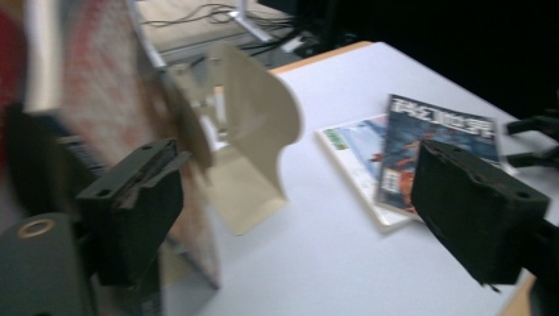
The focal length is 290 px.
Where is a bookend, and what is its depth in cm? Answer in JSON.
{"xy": [255, 120], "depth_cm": 35.6}
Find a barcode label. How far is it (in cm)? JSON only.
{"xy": [390, 178], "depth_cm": 40.2}
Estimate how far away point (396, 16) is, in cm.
151.1
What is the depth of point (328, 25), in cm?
177.1
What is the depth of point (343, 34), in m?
2.028
